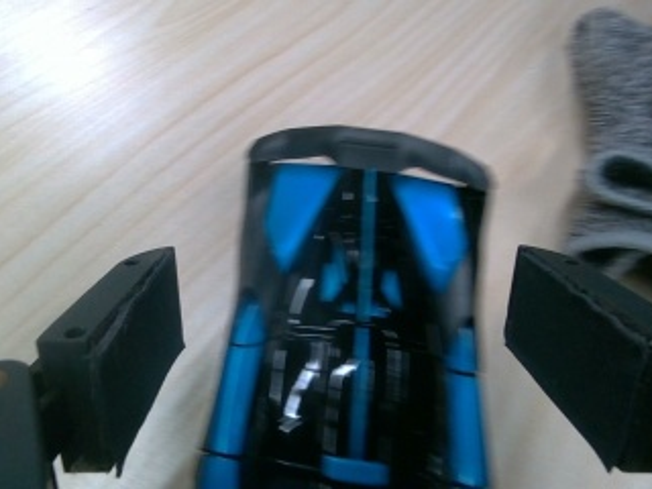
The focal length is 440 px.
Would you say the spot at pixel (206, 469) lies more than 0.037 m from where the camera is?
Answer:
Yep.
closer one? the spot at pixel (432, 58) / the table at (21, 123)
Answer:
table at (21, 123)
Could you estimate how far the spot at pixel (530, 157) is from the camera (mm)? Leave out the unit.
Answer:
177
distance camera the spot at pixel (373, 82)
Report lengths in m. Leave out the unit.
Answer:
0.188
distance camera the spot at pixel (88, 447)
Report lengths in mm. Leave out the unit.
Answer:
63
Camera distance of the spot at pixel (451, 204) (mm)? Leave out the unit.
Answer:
124
